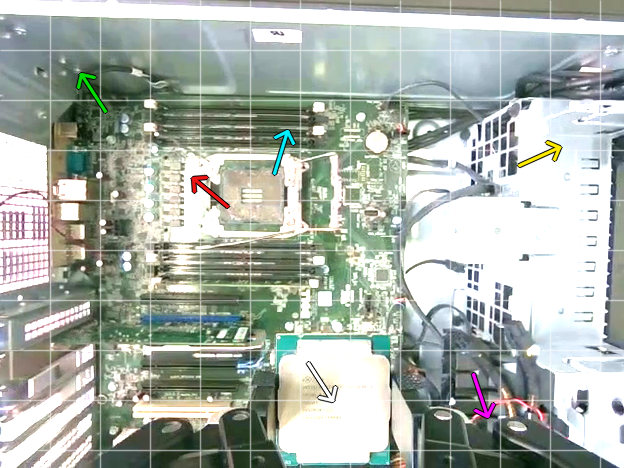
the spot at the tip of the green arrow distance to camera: 30.1 centimetres
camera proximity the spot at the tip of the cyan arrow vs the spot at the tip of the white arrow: The spot at the tip of the white arrow
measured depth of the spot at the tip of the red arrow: 35.5 centimetres
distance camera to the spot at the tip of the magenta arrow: 29.2 centimetres
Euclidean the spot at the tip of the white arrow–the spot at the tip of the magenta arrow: 21.0 centimetres
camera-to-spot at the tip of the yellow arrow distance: 28.1 centimetres
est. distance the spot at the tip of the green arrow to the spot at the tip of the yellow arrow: 37.0 centimetres
